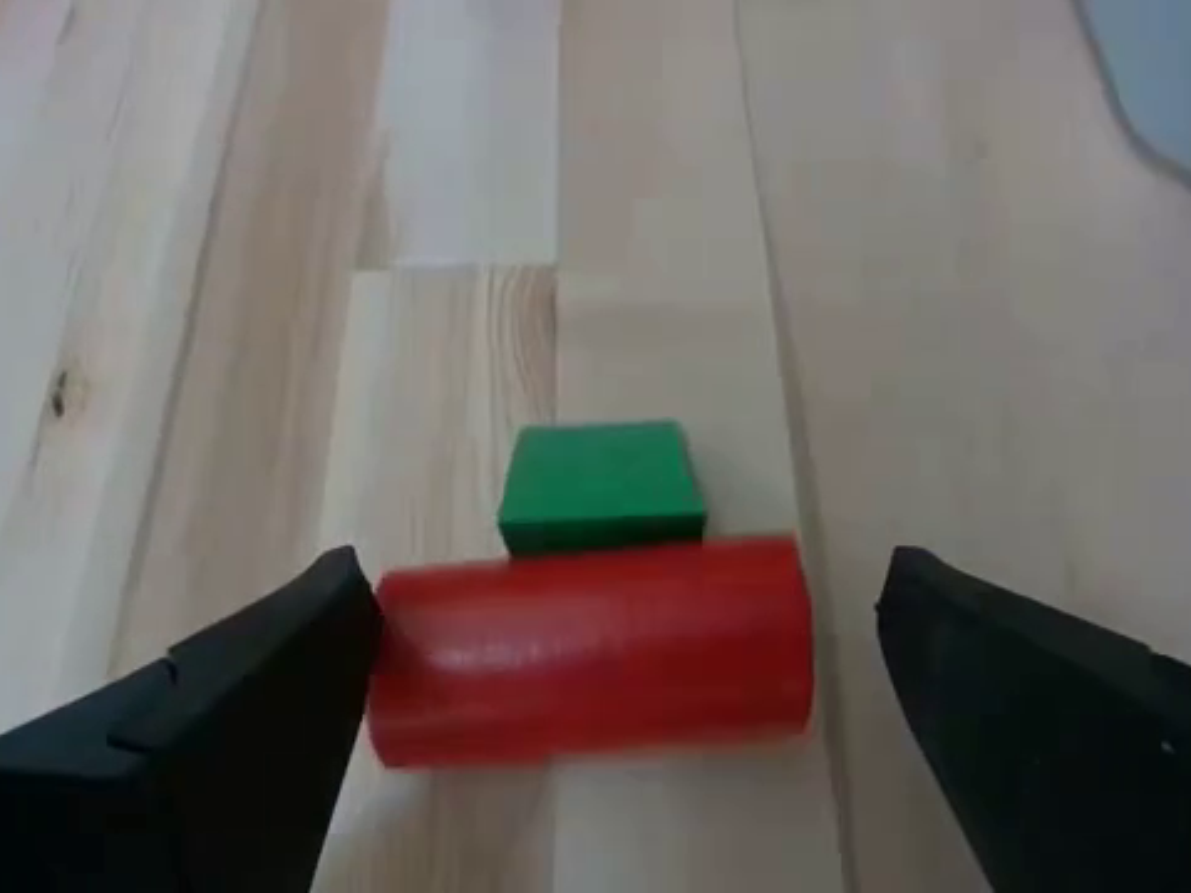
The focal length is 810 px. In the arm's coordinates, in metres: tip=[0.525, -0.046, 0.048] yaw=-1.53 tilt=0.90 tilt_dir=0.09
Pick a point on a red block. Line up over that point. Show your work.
Red block: at (589, 651)
Where the gripper would land: (625, 606)
Gap right in the image ≈ -0.005 m
Gap up in the image ≈ -0.007 m
Image right, in the arm's axes = (cos(yaw), sin(yaw)) = (cos(-1.53), sin(-1.53)) = (0.041, -0.999)
Image up, in the arm's axes = (-sin(yaw), cos(yaw)) = (0.999, 0.041)
Move = gap right × image right + gap up × image up = -0.005 × (0.041, -0.999) + (-0.007) × (0.999, 0.041) = (-0.007, 0.005) m
Target = tip + move = (0.525, -0.046) + (-0.007, 0.005) = (0.518, -0.041) m
Distance to move = √((-0.007)² + 0.005²) = 0.009 m
Lined up to begin with (within 0.02 m)? 0.009 < 0.02, so yes
